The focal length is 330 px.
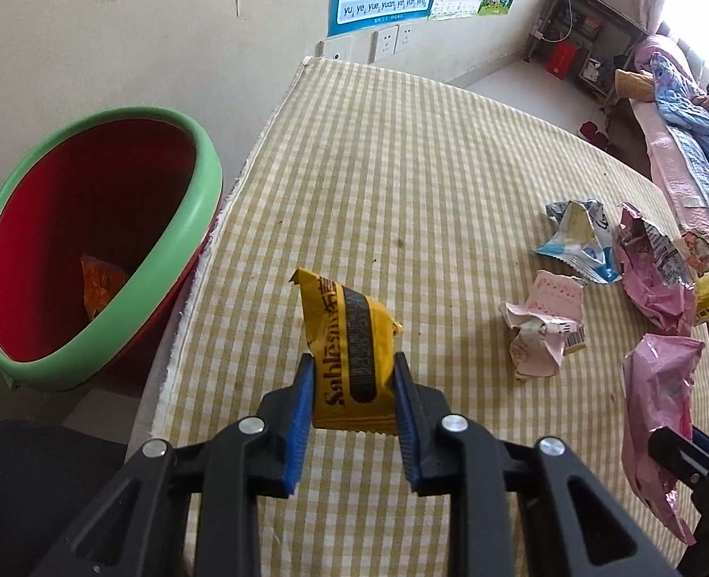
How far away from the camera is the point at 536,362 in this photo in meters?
0.157

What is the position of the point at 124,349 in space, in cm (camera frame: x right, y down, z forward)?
(-11.8, 3.2, 13.6)

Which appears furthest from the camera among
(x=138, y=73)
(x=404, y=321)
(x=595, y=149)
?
(x=595, y=149)

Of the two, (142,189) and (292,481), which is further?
(142,189)

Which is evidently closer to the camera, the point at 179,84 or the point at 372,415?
the point at 372,415

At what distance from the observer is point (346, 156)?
0.238 m

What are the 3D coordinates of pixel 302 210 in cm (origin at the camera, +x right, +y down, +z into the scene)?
(-3.4, -5.2, 21.2)

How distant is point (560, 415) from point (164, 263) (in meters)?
0.246

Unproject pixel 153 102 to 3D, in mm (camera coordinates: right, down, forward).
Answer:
(-269, -246, 323)

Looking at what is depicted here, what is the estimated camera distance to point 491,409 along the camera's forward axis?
0.544 feet

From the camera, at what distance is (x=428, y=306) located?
190 millimetres

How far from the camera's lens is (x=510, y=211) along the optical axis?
23.8cm

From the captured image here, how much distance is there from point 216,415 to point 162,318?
0.061 m

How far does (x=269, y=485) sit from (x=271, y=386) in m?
0.098

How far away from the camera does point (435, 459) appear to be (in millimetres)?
70

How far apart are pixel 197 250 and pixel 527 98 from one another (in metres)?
1.745

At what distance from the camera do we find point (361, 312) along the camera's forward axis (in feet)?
0.383

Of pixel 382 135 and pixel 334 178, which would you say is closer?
pixel 334 178

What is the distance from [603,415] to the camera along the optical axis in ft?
0.551

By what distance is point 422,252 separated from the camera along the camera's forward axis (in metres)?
0.207

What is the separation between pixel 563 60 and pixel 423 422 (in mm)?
2485

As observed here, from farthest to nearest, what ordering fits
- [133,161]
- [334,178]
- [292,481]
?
[133,161] → [334,178] → [292,481]

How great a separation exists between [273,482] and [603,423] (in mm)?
223
